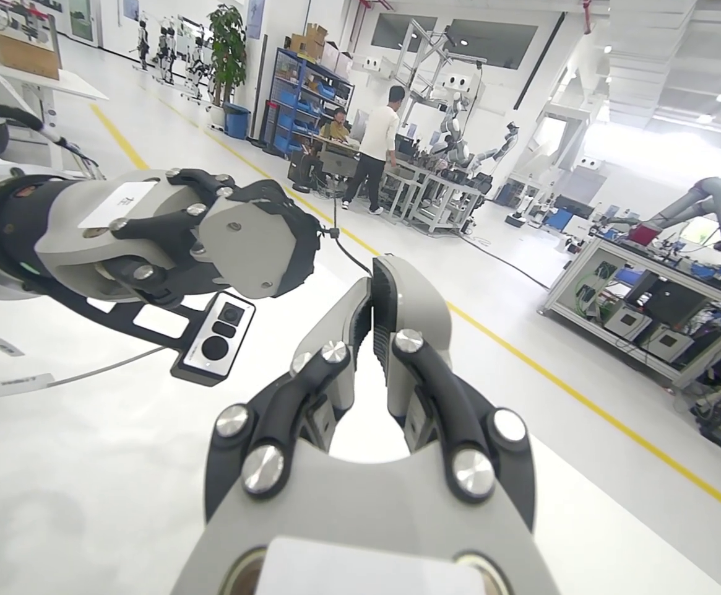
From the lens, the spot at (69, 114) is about 2992 mm away.
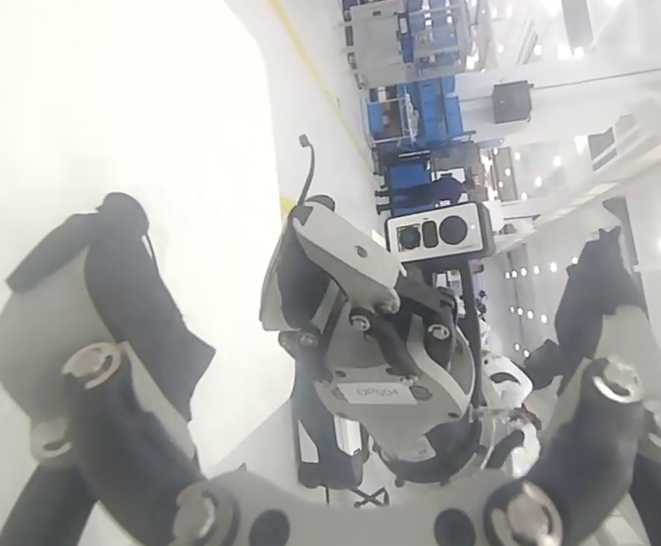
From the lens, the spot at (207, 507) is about 71 mm away.
